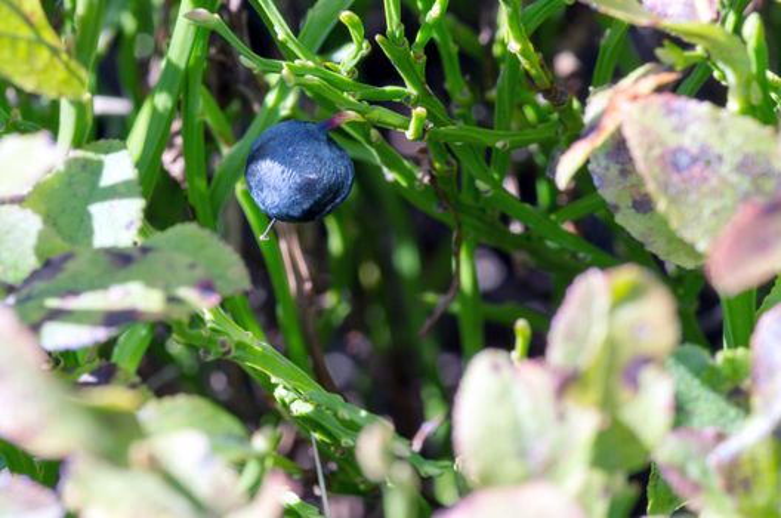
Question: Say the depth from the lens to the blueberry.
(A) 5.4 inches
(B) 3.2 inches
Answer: A

